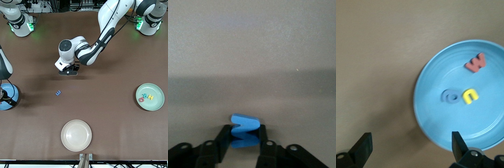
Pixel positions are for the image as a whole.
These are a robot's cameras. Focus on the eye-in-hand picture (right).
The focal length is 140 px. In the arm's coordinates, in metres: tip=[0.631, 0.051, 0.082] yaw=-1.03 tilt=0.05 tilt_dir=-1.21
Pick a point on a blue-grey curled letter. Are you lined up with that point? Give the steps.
Blue-grey curled letter: at (451, 96)
Going straight down, the gripper lands at: (412, 110)
Gap right in the image ≈ 0.070 m
Gap up in the image ≈ 0.028 m
Image right, in the arm's axes = (cos(yaw), sin(yaw)) = (cos(-1.03), sin(-1.03)) = (0.515, -0.857)
Image up, in the arm's axes = (-sin(yaw), cos(yaw)) = (0.857, 0.515)
Move = gap right × image right + gap up × image up = 0.070 × (0.515, -0.857) + 0.028 × (0.857, 0.515) = (0.060, -0.046) m
Target = tip + move = (0.631, 0.051) + (0.060, -0.046) = (0.691, 0.005) m
Distance to move = √(0.060² + (-0.046)²) = 0.076 m
Lined up (within 0.02 m)? 0.076 ≥ 0.02, so no
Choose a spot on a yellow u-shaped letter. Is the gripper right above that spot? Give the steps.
Yellow u-shaped letter: at (467, 96)
Going straight down, the gripper lands at: (412, 110)
Gap right in the image ≈ 0.099 m
Gap up in the image ≈ 0.027 m
Image right, in the arm's axes = (cos(yaw), sin(yaw)) = (cos(-1.03), sin(-1.03)) = (0.515, -0.857)
Image up, in the arm's axes = (-sin(yaw), cos(yaw)) = (0.857, 0.515)
Move = gap right × image right + gap up × image up = 0.099 × (0.515, -0.857) + 0.027 × (0.857, 0.515) = (0.074, -0.071) m
Target = tip + move = (0.631, 0.051) + (0.074, -0.071) = (0.705, -0.020) m
Distance to move = √(0.074² + (-0.071)²) = 0.103 m
Lined up (within 0.02 m)? 0.103 ≥ 0.02, so no
